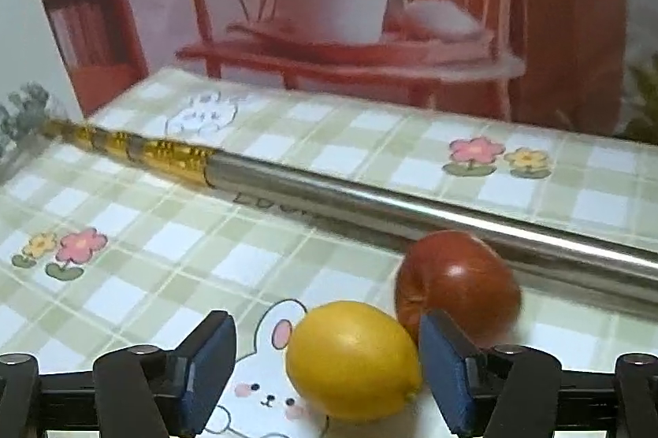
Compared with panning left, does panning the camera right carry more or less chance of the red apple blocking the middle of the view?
more

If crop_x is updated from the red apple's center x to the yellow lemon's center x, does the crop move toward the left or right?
left

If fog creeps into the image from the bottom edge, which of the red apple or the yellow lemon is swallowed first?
the yellow lemon

